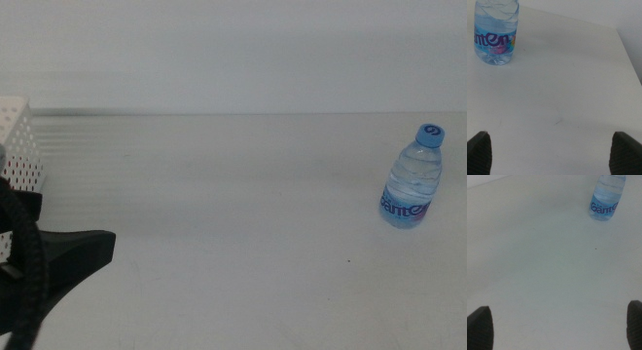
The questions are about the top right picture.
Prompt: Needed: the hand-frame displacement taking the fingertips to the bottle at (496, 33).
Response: left 3.0 inches; up 1.2 inches; forward 9.6 inches

